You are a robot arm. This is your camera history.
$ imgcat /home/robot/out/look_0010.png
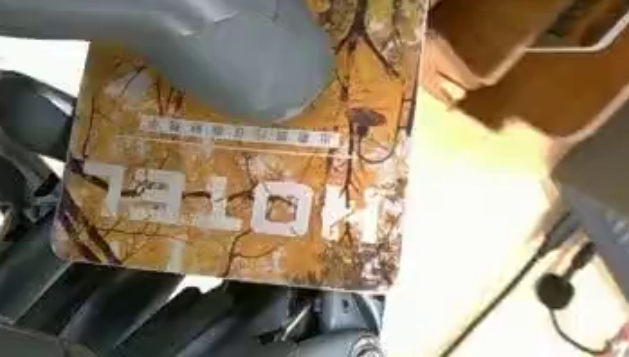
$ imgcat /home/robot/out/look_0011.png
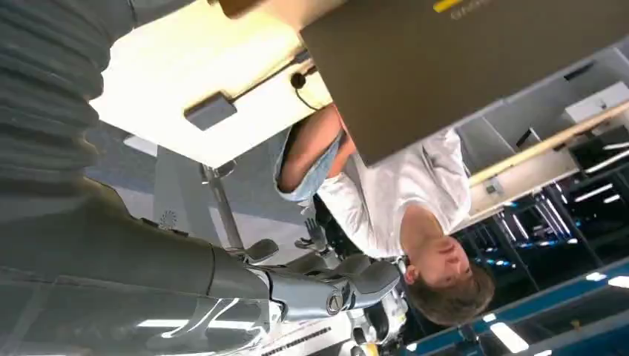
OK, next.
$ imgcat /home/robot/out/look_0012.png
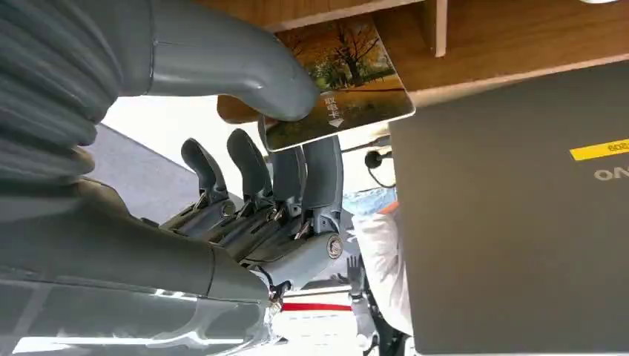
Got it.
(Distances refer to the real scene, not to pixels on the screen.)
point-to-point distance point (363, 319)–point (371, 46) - 1.773 m
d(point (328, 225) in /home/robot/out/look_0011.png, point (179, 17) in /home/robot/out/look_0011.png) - 1.763 m
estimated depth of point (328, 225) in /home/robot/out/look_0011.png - 2.034 m
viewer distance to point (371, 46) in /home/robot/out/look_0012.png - 0.141 m
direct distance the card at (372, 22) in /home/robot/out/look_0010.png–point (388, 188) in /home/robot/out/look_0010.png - 0.025 m
